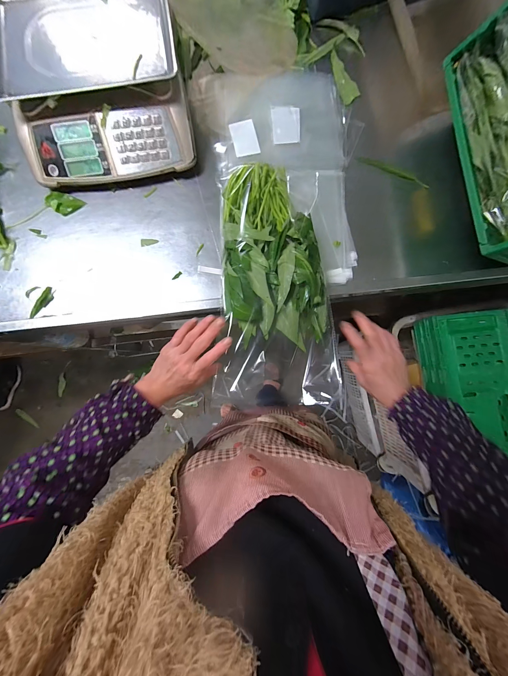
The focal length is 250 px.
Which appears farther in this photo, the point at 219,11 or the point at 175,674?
the point at 219,11

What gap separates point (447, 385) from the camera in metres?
0.649

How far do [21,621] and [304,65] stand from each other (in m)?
0.937

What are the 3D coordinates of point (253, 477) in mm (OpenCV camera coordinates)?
(0, 133, 234)

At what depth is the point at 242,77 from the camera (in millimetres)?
571

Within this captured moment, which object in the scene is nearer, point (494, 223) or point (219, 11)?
point (494, 223)

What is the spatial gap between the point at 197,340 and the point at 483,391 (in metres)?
0.763

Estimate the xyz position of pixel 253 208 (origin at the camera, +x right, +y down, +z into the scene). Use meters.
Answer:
(-0.002, -0.264, 0.502)

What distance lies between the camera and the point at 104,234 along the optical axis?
0.546 meters

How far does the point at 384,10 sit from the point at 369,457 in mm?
1491

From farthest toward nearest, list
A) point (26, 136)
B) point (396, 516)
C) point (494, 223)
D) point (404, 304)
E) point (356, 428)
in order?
point (356, 428), point (404, 304), point (26, 136), point (494, 223), point (396, 516)

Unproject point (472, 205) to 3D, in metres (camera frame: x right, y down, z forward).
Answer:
(0.396, -0.240, 0.447)

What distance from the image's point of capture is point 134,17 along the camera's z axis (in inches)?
18.50

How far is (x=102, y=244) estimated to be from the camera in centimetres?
54.2

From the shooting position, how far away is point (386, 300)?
0.866 m

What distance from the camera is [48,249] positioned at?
53.0cm

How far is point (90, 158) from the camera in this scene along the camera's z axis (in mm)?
505

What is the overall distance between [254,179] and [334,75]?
34.7 centimetres

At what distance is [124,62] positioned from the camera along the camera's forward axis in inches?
17.97

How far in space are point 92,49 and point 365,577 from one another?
0.861 metres

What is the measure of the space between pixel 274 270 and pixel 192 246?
21.2cm

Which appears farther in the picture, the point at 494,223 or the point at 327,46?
the point at 327,46

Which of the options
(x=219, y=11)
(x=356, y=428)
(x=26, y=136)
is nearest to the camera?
(x=26, y=136)
